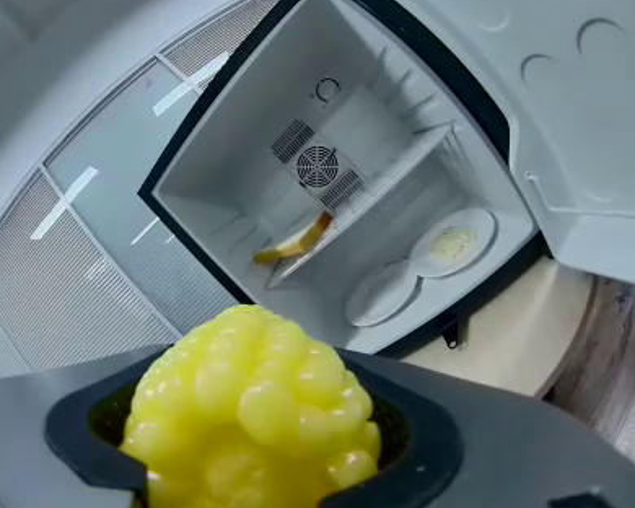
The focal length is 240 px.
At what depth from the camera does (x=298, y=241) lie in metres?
0.35

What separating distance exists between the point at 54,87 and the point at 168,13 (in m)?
1.02

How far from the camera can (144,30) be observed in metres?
1.03

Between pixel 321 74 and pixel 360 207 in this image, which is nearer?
pixel 360 207

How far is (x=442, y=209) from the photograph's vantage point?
476 millimetres

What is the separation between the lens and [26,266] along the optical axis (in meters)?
0.90

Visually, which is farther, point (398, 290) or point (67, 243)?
point (67, 243)

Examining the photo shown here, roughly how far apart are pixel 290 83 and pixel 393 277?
388mm

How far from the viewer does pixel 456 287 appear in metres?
0.34

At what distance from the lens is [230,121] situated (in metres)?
0.31

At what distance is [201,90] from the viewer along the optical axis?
1.20 m

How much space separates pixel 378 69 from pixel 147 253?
1362 mm

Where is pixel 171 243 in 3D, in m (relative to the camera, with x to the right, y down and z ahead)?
(-0.791, -0.048, 1.188)

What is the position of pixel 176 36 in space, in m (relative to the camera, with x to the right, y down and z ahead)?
(-0.853, -1.472, 1.094)

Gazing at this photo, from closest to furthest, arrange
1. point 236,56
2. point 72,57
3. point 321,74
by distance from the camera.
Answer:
1. point 236,56
2. point 321,74
3. point 72,57

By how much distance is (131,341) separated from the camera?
1149mm

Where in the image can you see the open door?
(573, 31)

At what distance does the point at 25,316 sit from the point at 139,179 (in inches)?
51.04
